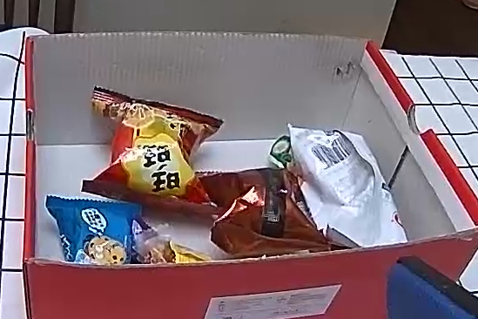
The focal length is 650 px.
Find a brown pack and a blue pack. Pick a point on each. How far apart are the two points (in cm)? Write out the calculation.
Brown pack: pixel (262, 220), depth ≈ 42.7 cm
Blue pack: pixel (92, 229), depth ≈ 42.2 cm
Offset across the image ≈ 11.2 cm
Depth offset = 42.7 − 42.2 = 0.5 cm
Total distance = √(offset across the image² + depth offset²) = √(11.2² + 0.5²) = 11.2 cm
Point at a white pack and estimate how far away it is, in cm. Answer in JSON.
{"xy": [345, 181], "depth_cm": 45.9}
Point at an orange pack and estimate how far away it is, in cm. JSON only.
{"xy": [155, 159], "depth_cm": 45.5}
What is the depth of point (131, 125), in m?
0.466
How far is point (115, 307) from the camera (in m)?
0.341
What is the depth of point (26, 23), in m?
1.251
